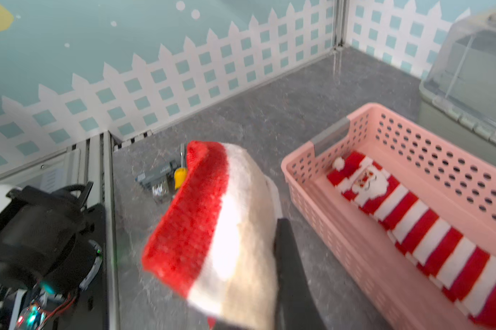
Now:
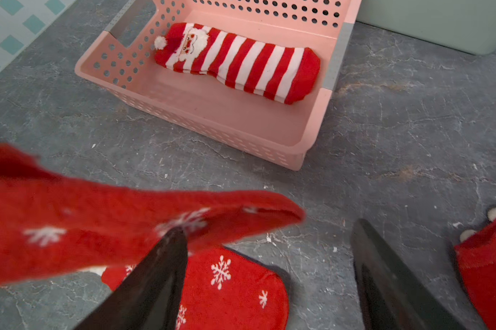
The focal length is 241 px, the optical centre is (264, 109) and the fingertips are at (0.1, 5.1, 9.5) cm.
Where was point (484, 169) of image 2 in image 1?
out of view
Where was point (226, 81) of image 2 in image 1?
[398, 244]
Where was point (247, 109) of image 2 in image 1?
[421, 293]
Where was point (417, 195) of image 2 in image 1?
out of view
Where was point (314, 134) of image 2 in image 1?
out of view
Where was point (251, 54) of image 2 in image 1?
[434, 232]
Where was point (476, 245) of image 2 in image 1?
out of view
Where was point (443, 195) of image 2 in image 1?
out of view
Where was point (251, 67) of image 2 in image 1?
[433, 248]
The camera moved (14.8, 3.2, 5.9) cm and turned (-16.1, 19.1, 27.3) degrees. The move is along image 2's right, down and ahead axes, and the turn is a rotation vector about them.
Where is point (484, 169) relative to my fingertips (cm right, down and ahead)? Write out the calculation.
Same point in image 1: out of view, so can't triangulate
Depth: about 24.3 cm
Right of the camera: about 22.2 cm
Down from the camera: about 5.8 cm
From the fingertips = (right, down, depth) - fingertips = (22.2, 5.8, 24.3) - (0.1, 5.1, 9.5) = (22.1, 0.7, 14.8) cm
Between the fingers? no
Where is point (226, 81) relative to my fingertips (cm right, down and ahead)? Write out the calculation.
Same point in image 1: (398, 244)
Lens distortion: small
Without the rotation = (398, 244) rotated by (16.1, -19.1, -27.3) degrees = (325, 113)
Disparity in x = 325 - 226 = 99 px
Pixels from centre = 325 - 264 = 61 px
Depth = (focal length * move right - pixels from centre * move ahead) / disparity = (241 * 14.8 - 61 * 5.9) / 99 = (3566.8 - 359.9) / 99 = 3206.9 / 99 = 32.4 cm
Right of the camera: about -5.2 cm
Down from the camera: about -3.4 cm
From the fingertips = (right, down, depth) - fingertips = (-5.2, -3.4, 32.4) - (0.1, 5.1, 9.5) = (-5.3, -8.5, 22.9) cm
Between the fingers? no
